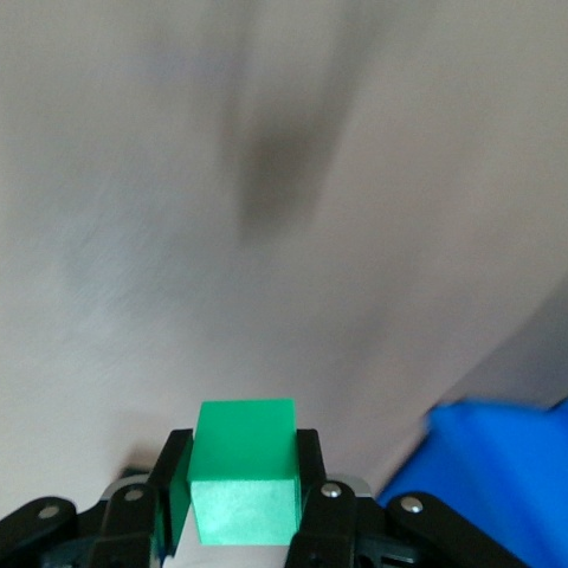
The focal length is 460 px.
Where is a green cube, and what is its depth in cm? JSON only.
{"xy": [244, 470], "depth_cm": 14.7}
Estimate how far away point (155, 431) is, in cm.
33.7
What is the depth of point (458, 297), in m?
0.300
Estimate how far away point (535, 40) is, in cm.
20.8
